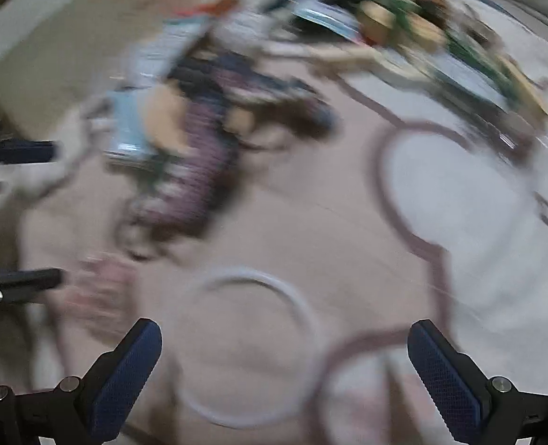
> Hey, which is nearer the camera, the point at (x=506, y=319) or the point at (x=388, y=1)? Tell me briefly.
The point at (x=506, y=319) sits closer.
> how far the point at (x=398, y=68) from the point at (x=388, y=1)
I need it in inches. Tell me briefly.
Roughly 3.2 in.
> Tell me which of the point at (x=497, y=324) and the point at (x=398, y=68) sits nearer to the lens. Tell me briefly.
The point at (x=497, y=324) is in front.
